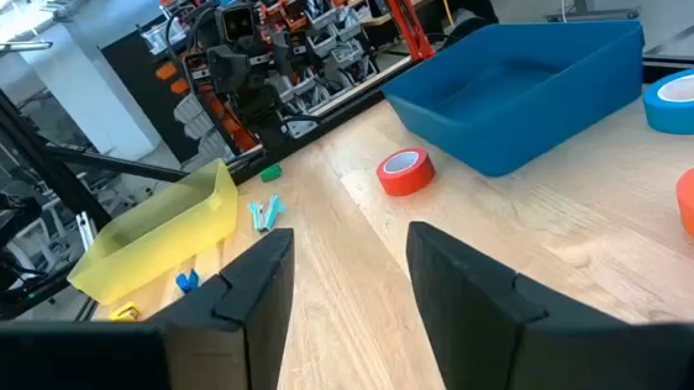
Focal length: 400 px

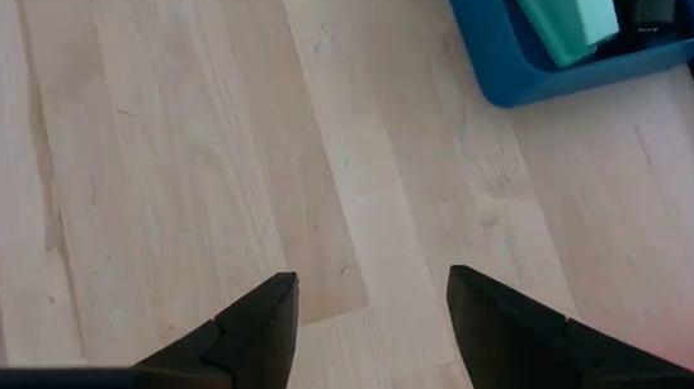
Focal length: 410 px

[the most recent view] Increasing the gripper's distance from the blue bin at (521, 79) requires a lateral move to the left.
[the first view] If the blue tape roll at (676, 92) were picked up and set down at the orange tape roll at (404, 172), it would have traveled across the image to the left.
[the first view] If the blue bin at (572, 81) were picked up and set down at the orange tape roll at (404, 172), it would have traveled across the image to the left.
